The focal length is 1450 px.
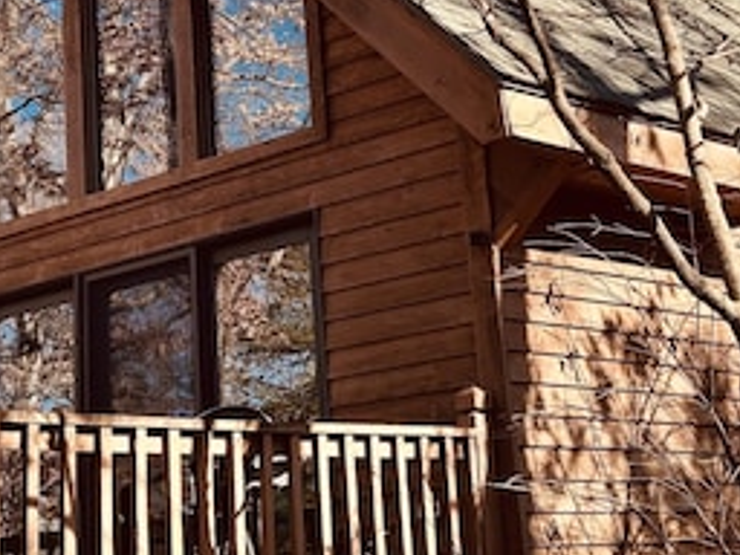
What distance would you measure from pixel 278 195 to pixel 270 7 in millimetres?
1188

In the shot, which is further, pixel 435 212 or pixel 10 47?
pixel 10 47

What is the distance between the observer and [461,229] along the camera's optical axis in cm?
689

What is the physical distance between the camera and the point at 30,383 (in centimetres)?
913

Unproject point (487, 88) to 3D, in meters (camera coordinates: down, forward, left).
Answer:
(-0.80, 6.13, -0.49)

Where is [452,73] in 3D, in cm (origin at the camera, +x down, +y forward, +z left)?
(-89, 634, -36)

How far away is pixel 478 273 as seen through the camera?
267 inches

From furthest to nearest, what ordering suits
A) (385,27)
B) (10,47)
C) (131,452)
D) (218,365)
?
(10,47) → (218,365) → (385,27) → (131,452)

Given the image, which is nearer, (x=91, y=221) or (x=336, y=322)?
(x=336, y=322)

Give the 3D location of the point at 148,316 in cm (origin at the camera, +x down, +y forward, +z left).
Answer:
(23, 851, 131)

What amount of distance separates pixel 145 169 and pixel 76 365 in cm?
127

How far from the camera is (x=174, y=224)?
8299 millimetres

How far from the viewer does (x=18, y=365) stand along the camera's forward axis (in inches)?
364

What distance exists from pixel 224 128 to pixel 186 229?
0.63 m

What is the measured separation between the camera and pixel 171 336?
8.33 meters

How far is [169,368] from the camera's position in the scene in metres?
8.34

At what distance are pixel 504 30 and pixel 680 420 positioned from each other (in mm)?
2298

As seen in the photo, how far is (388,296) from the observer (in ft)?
23.6

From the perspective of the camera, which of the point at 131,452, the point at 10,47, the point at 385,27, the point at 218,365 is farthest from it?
the point at 10,47

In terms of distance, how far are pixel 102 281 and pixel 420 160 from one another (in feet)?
8.34

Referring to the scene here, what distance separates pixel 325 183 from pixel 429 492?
1961 millimetres

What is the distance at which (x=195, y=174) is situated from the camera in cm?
823
